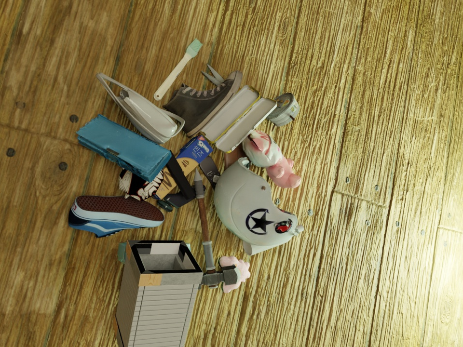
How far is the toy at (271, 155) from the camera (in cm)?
126.6
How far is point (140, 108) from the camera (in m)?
1.016
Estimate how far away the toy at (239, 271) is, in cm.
124.0
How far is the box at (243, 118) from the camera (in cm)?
123.2
